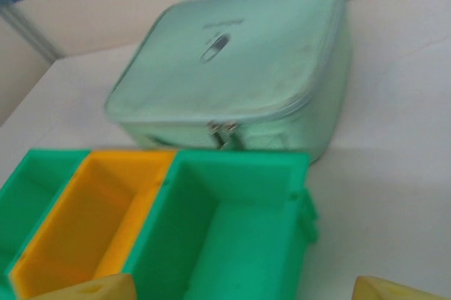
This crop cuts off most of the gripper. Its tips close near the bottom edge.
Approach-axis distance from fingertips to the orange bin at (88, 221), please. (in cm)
19.4 cm
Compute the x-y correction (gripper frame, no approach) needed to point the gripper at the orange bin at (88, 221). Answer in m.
0.164 m to the left, 0.107 m down
